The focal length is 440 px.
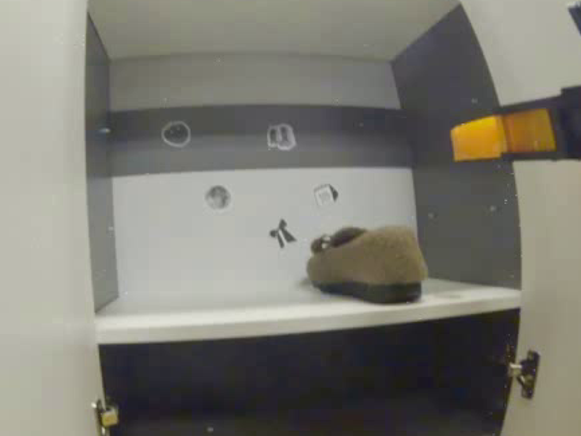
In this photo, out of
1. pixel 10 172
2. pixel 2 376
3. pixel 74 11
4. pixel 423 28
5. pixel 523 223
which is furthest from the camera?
pixel 423 28

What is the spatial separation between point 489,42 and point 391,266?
1.176ft

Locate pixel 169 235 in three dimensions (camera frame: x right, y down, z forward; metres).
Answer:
(-0.173, 0.027, 0.601)

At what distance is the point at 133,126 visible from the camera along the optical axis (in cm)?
60.5

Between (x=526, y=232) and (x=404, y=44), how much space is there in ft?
1.247

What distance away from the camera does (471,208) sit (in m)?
0.565

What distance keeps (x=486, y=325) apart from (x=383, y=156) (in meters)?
0.330

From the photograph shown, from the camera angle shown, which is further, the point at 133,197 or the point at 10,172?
the point at 133,197

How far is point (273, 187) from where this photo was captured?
0.638 meters

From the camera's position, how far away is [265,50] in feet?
2.156

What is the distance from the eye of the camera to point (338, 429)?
19.17 inches

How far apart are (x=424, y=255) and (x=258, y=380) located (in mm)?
341

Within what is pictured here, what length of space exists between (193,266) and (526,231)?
17.82 inches

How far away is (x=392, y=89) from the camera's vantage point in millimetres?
697

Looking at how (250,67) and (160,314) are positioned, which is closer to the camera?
(160,314)

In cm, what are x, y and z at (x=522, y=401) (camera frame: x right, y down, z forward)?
(28.2, 21.3, 39.8)

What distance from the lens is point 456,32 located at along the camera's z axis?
0.531m

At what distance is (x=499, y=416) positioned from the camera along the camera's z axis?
17.54 inches

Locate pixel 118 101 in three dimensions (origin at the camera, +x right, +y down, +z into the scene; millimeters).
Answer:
(-252, -213, 605)

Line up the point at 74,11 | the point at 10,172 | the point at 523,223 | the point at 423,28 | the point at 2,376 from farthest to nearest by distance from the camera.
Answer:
the point at 423,28 > the point at 523,223 > the point at 74,11 > the point at 10,172 > the point at 2,376

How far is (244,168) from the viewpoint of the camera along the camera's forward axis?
63.2 cm

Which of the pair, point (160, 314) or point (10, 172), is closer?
point (10, 172)

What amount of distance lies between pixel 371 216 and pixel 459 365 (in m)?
0.284
